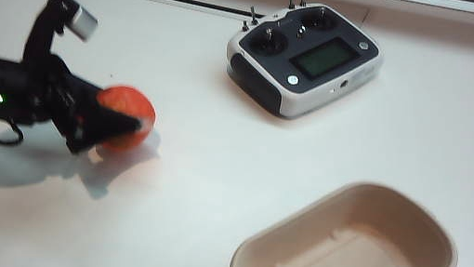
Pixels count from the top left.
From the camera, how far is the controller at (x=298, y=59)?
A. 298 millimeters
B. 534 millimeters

B

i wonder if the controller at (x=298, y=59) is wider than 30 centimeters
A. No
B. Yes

A

